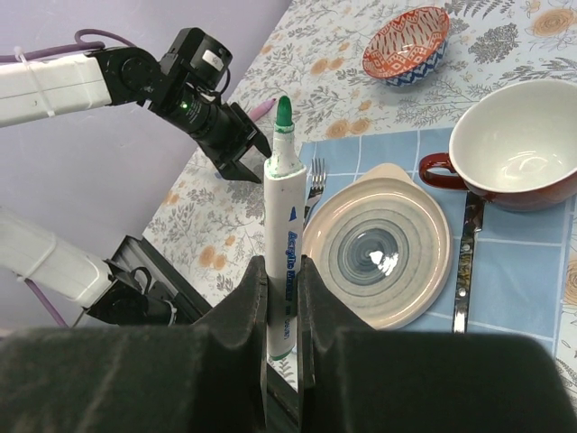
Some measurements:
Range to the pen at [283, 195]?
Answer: 10.5 centimeters
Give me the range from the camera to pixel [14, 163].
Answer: 64.1 centimeters
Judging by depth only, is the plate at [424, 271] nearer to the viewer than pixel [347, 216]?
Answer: yes
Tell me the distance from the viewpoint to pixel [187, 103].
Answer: 45.6 centimeters
